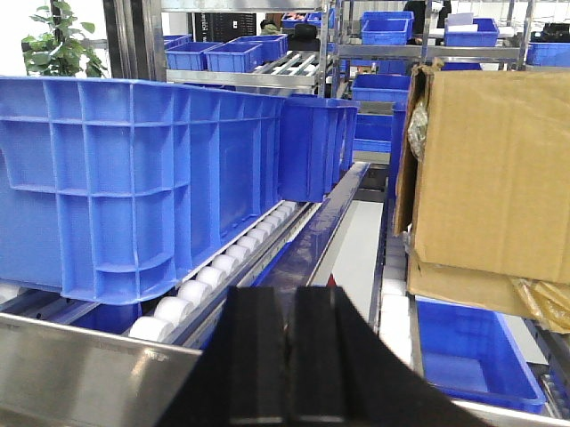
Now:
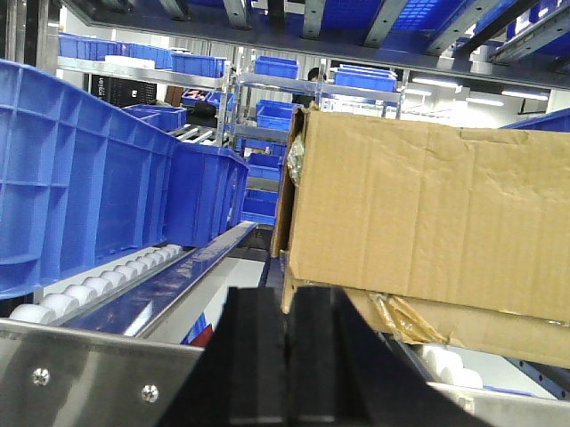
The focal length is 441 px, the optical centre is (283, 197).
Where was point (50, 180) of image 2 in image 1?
[173, 183]
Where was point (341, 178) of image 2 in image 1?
[474, 150]
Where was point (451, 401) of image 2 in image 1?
on the gripper
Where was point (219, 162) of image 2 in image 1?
[327, 114]
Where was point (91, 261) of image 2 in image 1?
[217, 240]
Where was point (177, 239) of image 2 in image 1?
[292, 197]
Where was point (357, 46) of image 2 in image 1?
out of view
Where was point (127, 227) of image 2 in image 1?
[245, 198]
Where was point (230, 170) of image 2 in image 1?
[339, 118]
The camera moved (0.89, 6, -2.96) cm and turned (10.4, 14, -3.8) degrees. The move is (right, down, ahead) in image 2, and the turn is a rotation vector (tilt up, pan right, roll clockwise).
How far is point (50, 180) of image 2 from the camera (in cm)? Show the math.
In image 1: (173, 183)
Lens distortion: small
Without the rotation = (173, 183) rotated by (-10.4, -14, 3.8) degrees = (45, 255)
Parallax in y = 255 - 180 = 75 px
Pixels from centre = 255 - 197 = 58 px
Depth = (focal length × move down - pixels from centre × move ahead) / parallax = (441 × 6 - 58 × (-2.96)) / 75 = (2646 - (-171.68)) / 75 = 2817.68 / 75 = 37.6 cm
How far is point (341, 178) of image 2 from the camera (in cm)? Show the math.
In image 1: (474, 150)
Lens distortion: small
Without the rotation = (474, 150) rotated by (-10.4, -14, 3.8) degrees = (356, 240)
Parallax in y = 240 - 178 = 62 px
Pixels from centre = 240 - 197 = 43 px
Depth = (focal length × move down - pixels from centre × move ahead) / parallax = (441 × 6 - 43 × (-2.96)) / 62 = (2646 - (-127.28)) / 62 = 2773.28 / 62 = 44.7 cm
